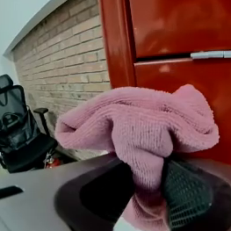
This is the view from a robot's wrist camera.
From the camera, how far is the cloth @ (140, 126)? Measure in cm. It's roughly 7.4 cm from the lens.
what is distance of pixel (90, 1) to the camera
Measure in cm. Pixel (90, 1) sits about 54.6 cm away.
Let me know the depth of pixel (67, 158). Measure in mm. Close to 1568 mm.
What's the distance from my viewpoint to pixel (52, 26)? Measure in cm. Close to 81.1 cm.
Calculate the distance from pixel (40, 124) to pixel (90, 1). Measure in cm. About 129.3 cm, straight-line.
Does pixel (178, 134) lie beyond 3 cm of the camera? Yes
